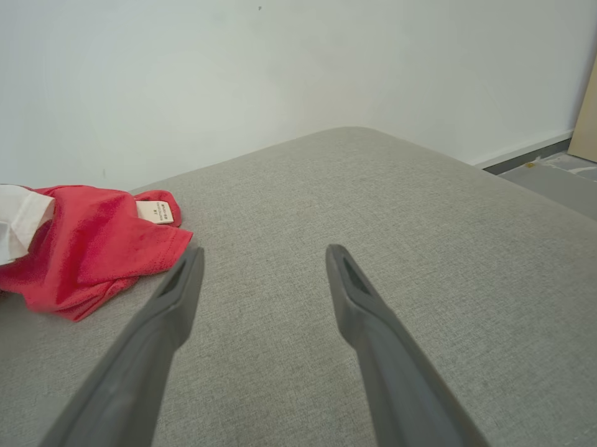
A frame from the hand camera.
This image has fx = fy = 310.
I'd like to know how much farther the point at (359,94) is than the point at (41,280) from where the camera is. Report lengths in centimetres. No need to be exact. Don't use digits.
forty-nine centimetres
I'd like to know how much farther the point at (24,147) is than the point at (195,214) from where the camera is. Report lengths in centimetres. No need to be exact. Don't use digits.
twenty centimetres
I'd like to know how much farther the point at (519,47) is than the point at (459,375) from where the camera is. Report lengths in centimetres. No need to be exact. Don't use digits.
sixty-two centimetres
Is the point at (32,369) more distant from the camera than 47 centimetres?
nope
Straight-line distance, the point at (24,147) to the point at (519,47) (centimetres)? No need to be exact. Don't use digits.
one hundred twelve centimetres
